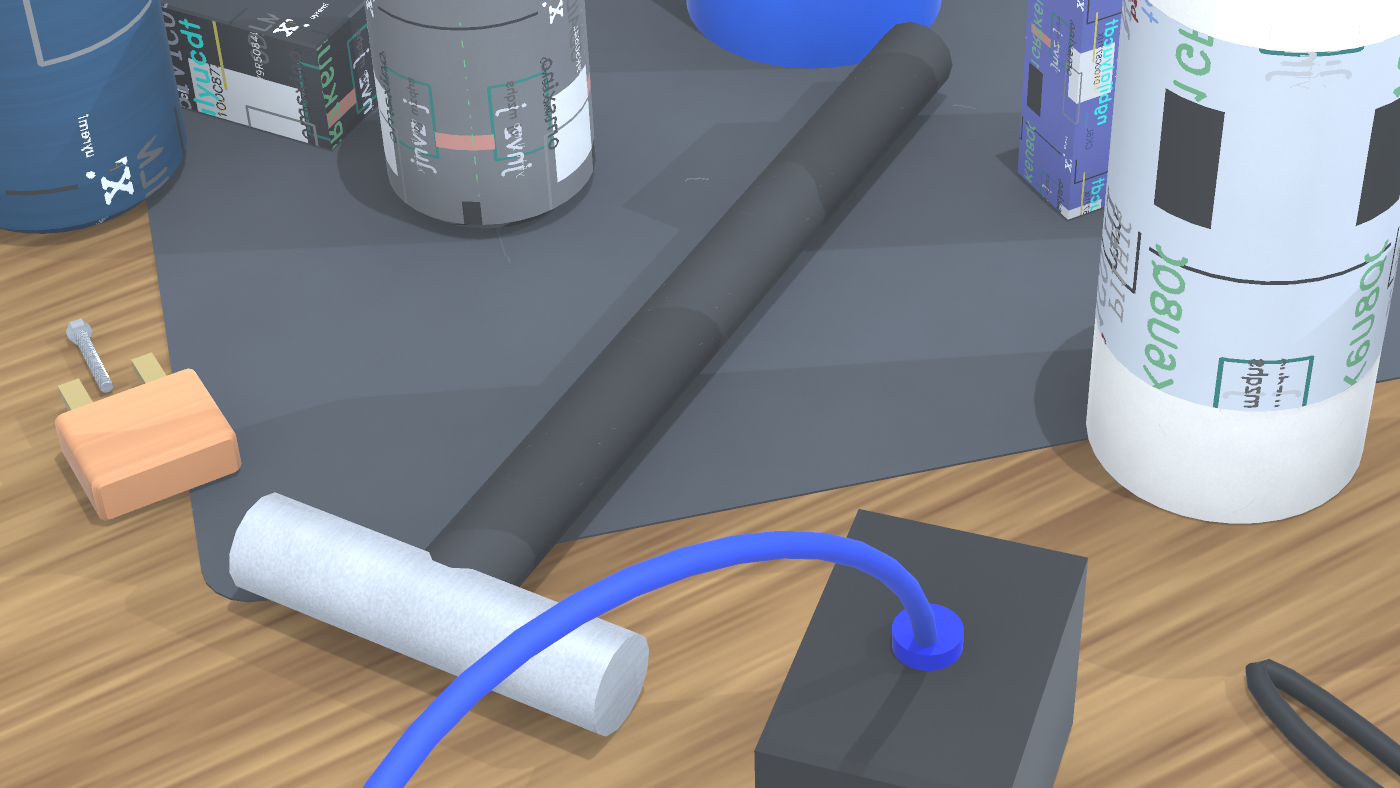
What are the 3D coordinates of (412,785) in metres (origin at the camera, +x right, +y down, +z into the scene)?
(-0.070, 0.096, 0.638)

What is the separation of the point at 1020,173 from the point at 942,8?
3.91 inches

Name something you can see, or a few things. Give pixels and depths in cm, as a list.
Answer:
- hammer (588, 432): 69.6 cm

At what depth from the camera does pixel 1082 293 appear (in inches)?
30.39

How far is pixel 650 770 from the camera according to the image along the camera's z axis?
639 millimetres

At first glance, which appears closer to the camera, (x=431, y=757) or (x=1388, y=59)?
(x=1388, y=59)

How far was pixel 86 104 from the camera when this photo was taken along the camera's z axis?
779 millimetres

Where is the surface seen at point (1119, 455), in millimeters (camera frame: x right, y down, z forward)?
(113, 17, 704)

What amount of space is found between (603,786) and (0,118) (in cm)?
29.1

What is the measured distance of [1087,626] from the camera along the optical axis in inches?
26.40

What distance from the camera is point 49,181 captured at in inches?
31.11

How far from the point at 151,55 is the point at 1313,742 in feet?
1.32

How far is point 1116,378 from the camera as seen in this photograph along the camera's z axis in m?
0.69

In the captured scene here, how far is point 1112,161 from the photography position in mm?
662

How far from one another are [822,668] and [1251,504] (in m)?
0.17

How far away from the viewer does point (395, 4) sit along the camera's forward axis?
753 millimetres

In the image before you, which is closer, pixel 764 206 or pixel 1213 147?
pixel 1213 147

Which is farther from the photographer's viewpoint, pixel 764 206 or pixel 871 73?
pixel 871 73
